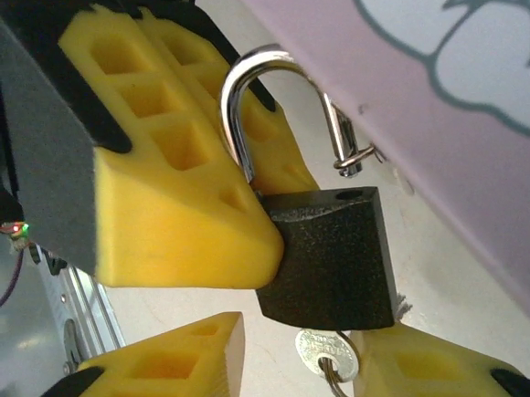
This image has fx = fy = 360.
If the image is cropped to the columns between its left edge and the steel shackle @ 230,102's center, is the small black block padlock @ 329,261's center inside the crop?
no
Which horizontal direction in the camera image points from the small silvery key @ 322,349 toward the steel shackle @ 230,102: right or left?
left
